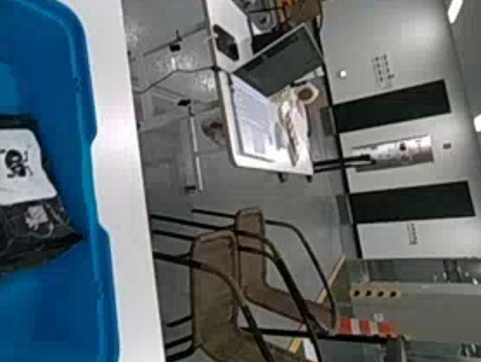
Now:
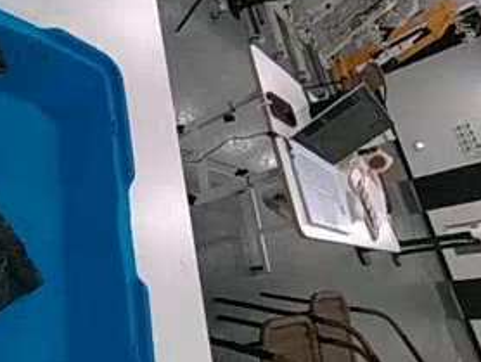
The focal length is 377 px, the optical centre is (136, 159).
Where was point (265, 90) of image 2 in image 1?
[212, 24]
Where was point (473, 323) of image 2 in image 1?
[359, 226]
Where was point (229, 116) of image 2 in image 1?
[175, 46]
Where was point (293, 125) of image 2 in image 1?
[235, 59]
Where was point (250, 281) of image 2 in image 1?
[183, 199]
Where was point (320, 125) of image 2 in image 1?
[261, 61]
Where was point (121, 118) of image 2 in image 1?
[84, 75]
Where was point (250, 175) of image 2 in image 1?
[191, 105]
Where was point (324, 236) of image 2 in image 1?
[252, 164]
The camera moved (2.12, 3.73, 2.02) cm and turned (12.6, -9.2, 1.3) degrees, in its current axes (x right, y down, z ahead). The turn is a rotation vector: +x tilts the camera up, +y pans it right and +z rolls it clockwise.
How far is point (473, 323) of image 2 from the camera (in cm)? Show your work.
Same point in image 1: (359, 226)
Lens distortion: small
With the camera's turn undone = (359, 226) rotated by (-12.6, 9.2, -1.3) degrees = (474, 324)
Shift in x = 474 - 473 = 1 px, too small to triangulate
Depth by eye ~ 640.6 cm
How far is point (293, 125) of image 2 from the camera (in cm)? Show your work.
Same point in image 1: (235, 59)
Lens distortion: small
With the camera's turn undone = (235, 59) rotated by (-12.6, 9.2, -1.3) degrees = (297, 138)
Shift in y = 138 - 125 = 13 px
Pixels from centre = 138 - 159 = -21 px
Depth = (focal length * move down - pixels from centre * move ahead) / shift = (377 * 3.73 - (-21) * 2.02) / 13 = (1406.21 - (-42.42)) / 13 = 1448.63 / 13 = 111.4 cm
